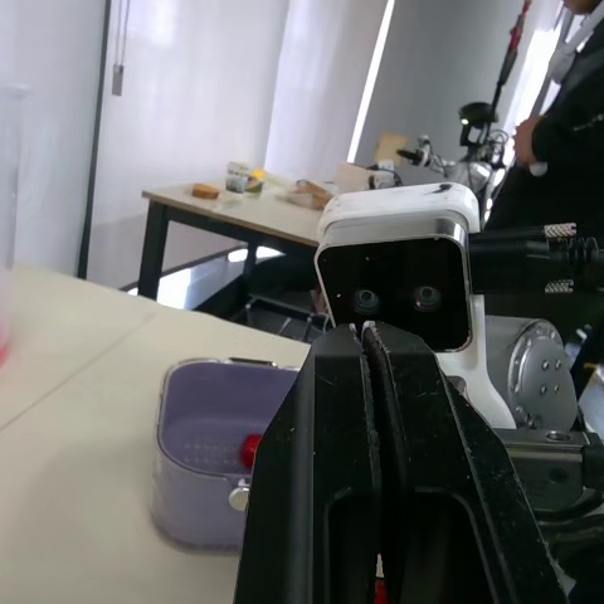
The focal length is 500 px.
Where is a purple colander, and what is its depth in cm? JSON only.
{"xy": [201, 442], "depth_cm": 39.1}
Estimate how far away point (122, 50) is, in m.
1.210
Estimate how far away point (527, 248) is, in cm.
13.8
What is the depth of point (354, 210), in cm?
14.2
